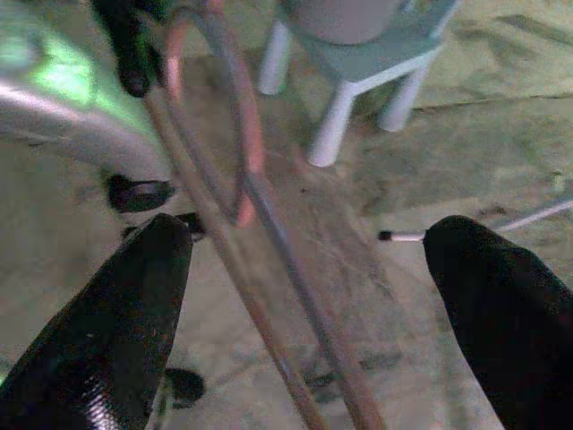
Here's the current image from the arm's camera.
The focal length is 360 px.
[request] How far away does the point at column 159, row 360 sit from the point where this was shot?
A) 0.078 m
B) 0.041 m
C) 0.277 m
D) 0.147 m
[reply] A
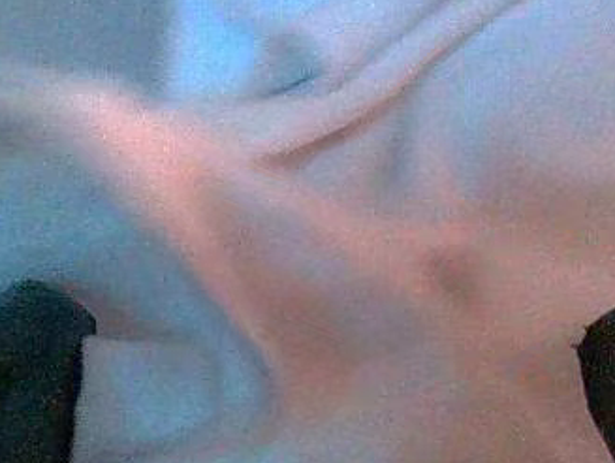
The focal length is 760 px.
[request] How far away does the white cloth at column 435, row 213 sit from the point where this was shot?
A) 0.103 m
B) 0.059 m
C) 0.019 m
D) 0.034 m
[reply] A
